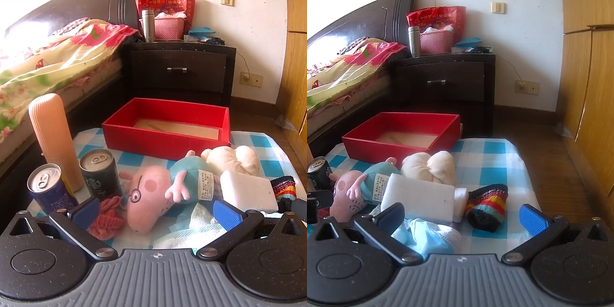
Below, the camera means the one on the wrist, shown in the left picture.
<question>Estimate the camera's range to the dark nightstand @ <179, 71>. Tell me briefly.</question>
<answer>About 30.5 in.</answer>
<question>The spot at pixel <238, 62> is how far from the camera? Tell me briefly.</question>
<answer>I'd say 40.1 in.</answer>
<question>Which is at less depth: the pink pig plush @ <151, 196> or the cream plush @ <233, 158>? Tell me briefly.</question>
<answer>The pink pig plush, it seems.</answer>
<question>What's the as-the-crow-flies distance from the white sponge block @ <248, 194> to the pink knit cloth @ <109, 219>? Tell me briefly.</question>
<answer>Roughly 8.1 in.</answer>
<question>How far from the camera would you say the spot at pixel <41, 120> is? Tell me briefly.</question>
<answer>The spot at pixel <41, 120> sits about 8.8 in away.</answer>
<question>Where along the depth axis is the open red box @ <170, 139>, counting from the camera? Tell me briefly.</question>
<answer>I'd say 14.4 in.</answer>
